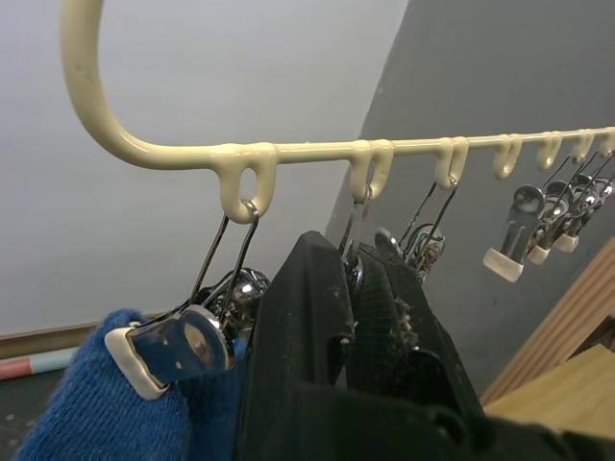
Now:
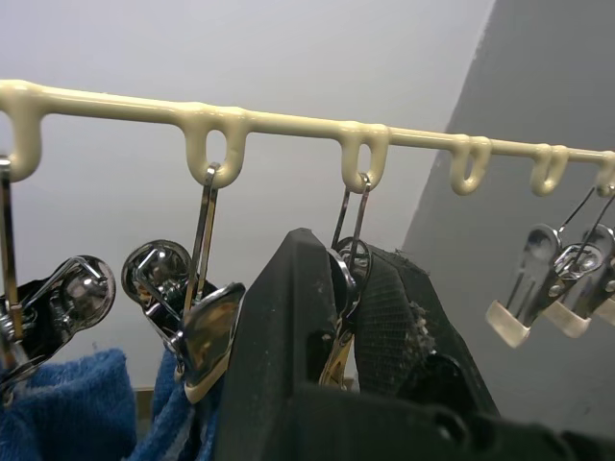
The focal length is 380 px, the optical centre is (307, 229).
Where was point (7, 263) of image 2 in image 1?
moved
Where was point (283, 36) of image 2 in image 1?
out of view
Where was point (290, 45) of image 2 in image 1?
out of view
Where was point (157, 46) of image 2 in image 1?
out of view
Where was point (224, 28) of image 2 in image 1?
out of view
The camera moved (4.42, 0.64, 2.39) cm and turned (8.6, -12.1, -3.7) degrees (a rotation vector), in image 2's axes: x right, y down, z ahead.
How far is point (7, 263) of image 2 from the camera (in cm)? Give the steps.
Same point in image 1: it moved, so can't triangulate
Estimated depth ≈ 10.7 cm
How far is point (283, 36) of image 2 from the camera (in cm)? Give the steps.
Same point in image 1: out of view, so can't triangulate
Estimated depth ≈ 65.3 cm
